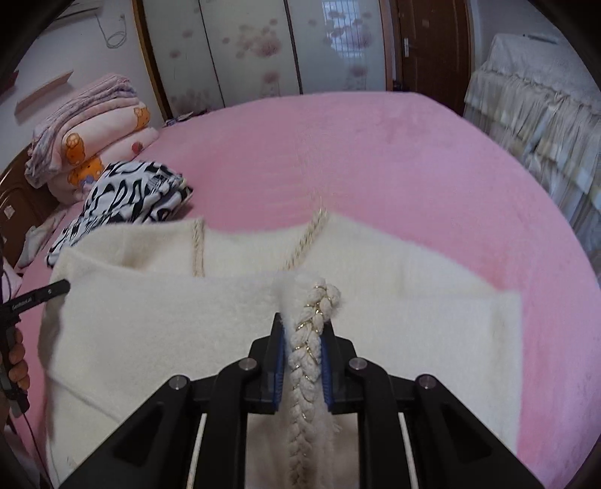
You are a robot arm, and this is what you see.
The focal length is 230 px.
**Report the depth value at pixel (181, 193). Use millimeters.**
Around 352 mm.

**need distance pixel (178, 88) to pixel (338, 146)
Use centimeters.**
Around 213.3 cm.

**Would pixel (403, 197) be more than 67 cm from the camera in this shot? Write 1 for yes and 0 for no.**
0

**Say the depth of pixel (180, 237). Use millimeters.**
Around 276 mm.

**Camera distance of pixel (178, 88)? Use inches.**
Around 59.4 in.

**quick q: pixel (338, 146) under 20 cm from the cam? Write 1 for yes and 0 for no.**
0

